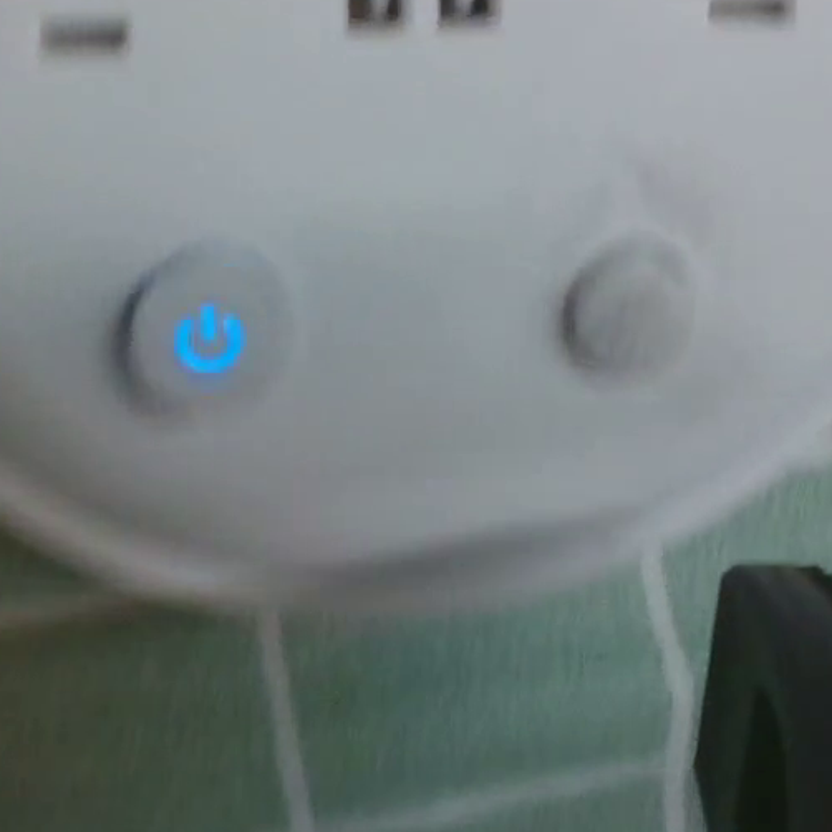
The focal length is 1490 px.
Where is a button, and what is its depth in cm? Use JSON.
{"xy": [204, 335], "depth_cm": 14.2}
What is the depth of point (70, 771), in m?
0.187
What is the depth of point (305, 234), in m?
0.144
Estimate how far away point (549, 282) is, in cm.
14.8
